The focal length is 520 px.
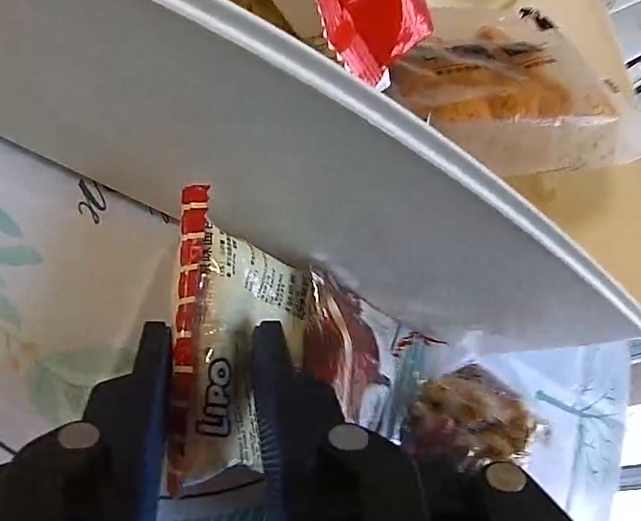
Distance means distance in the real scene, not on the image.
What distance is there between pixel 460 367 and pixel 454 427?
0.088 feet

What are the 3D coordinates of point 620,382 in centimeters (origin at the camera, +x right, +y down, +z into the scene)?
(18.3, 7.5, 26.7)

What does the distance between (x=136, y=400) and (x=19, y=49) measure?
67mm

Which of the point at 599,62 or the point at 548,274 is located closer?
the point at 548,274

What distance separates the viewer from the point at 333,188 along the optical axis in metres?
0.10

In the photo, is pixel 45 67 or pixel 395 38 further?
pixel 395 38

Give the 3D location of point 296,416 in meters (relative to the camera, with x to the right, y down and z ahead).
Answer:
(-0.003, 0.027, 0.089)

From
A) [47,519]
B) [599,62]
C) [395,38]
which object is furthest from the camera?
[599,62]

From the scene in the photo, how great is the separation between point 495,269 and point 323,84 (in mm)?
67

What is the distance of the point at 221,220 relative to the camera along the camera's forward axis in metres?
0.12

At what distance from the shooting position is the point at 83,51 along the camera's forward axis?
2.92 inches

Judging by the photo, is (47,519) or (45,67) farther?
(45,67)

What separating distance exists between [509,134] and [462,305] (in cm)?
5.6

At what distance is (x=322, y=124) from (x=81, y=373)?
0.256 feet

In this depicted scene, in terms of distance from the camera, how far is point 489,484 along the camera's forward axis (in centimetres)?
7.5

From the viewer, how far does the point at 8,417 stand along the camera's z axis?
9.5cm

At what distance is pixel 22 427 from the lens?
9.6 centimetres

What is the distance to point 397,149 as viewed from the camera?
8.5cm

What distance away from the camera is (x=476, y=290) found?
134 millimetres

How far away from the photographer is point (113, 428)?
0.08 metres

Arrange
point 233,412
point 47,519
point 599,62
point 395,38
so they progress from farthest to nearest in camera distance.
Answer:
point 599,62
point 395,38
point 233,412
point 47,519

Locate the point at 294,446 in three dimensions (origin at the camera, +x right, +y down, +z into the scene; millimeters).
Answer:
(-3, 31, 82)

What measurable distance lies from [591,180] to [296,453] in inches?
7.22
